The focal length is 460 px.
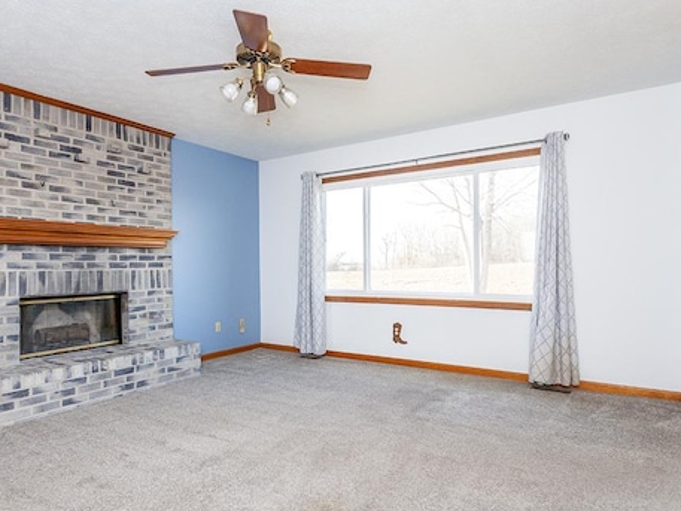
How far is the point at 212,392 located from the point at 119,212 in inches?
76.1

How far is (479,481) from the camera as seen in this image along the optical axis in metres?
2.38

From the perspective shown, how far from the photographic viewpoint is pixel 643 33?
307cm

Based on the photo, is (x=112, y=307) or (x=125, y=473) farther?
(x=112, y=307)

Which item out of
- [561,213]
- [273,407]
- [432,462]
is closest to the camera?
[432,462]

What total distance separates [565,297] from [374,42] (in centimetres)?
270

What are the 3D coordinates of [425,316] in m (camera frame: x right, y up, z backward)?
(0.88, -0.66, -4.98)

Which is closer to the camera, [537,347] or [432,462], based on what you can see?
[432,462]

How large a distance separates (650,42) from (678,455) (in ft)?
8.24

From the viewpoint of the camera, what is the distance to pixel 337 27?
9.08 ft

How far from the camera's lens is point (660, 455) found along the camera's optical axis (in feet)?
9.07

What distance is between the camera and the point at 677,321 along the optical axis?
12.9 ft

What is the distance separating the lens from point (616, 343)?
413 centimetres

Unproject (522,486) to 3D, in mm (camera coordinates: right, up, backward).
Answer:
(890, -1148, -2339)

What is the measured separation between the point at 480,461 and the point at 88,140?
400 centimetres

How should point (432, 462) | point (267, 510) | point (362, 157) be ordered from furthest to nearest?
point (362, 157) > point (432, 462) > point (267, 510)

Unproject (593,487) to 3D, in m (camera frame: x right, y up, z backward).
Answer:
(1.23, -1.14, -2.34)

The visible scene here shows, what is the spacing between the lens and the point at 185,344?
4.40m

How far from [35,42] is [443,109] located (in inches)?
126

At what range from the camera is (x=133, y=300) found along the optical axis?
4347 millimetres

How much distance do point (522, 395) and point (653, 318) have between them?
3.99 ft

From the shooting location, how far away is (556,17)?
2809 mm

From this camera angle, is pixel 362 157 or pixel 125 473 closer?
pixel 125 473
